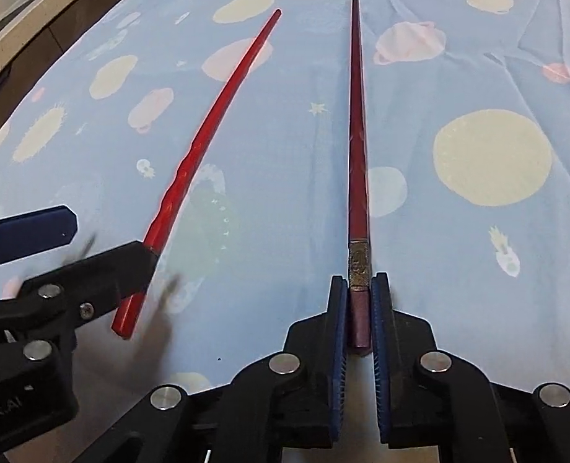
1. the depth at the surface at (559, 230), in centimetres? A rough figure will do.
Around 11cm
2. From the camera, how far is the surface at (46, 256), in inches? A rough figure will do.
Around 7in
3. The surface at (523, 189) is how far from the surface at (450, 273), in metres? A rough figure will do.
Around 0.05m
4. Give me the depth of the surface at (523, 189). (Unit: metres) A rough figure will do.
Around 0.13m
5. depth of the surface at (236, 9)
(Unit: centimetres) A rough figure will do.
Around 28cm
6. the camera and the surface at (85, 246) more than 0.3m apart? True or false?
False
